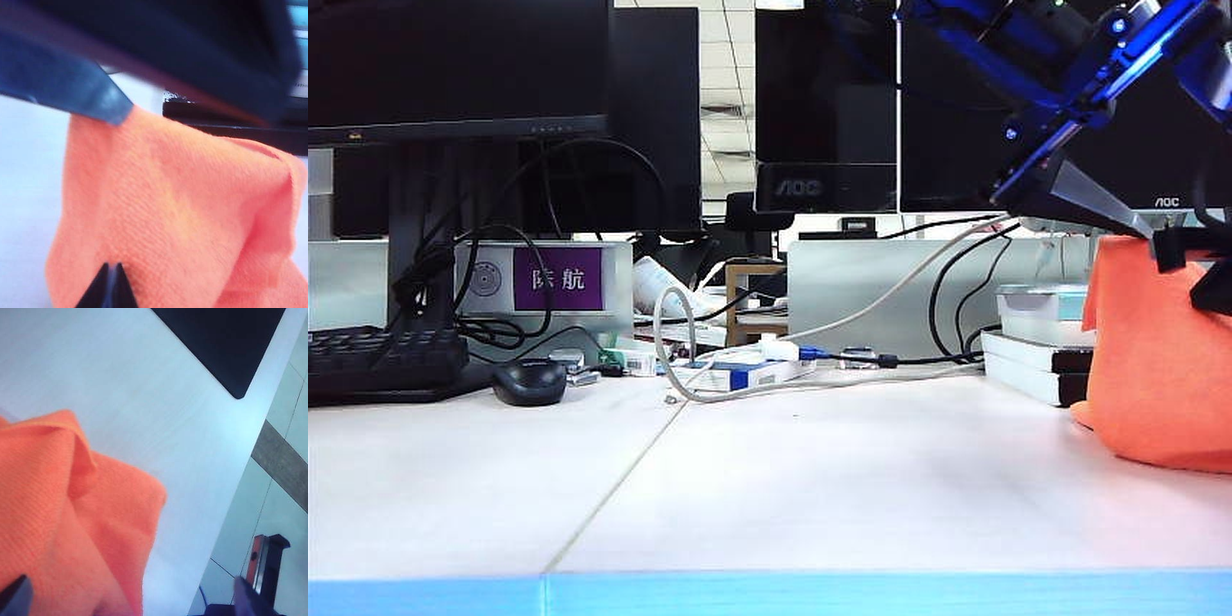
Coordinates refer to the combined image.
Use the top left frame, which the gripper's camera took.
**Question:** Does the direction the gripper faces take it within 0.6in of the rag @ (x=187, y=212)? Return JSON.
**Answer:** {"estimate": false}

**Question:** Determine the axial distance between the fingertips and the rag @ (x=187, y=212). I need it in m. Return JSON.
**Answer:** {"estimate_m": 0.038}

